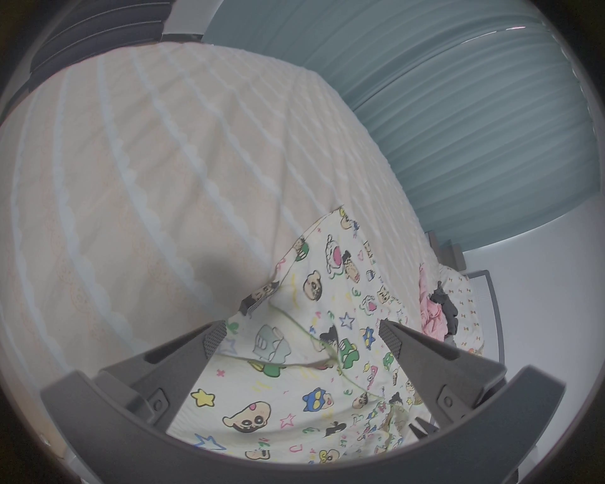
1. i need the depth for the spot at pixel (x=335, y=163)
38.3 centimetres
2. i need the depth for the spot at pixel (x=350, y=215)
34.7 centimetres
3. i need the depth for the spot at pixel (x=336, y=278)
25.6 centimetres
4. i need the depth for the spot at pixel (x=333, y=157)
39.2 centimetres
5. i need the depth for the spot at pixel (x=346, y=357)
22.2 centimetres
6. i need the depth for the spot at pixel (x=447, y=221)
121.6 centimetres
